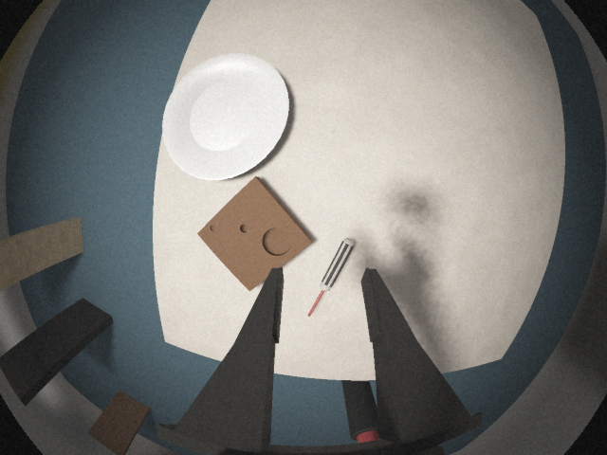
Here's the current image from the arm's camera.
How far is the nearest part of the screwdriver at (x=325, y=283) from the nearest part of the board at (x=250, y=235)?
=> 3.5 centimetres
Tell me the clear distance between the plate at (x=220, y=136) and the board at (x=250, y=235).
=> 1.1 centimetres
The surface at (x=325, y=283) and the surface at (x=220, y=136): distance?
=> 23.0 centimetres
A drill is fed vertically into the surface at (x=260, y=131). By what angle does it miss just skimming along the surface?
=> 67 degrees
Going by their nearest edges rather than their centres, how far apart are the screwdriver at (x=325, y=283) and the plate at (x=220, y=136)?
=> 13.6 centimetres
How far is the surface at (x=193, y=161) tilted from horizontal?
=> 18 degrees
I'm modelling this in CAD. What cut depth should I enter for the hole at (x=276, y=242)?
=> 0.7 centimetres
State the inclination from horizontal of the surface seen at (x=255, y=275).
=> 0 degrees
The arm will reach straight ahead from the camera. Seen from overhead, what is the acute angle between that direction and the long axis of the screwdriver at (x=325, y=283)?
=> 22 degrees
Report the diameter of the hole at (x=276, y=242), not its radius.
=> 3.5 centimetres
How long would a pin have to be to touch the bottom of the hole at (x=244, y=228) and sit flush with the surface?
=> 0.6 centimetres
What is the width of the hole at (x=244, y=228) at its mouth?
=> 1.0 centimetres
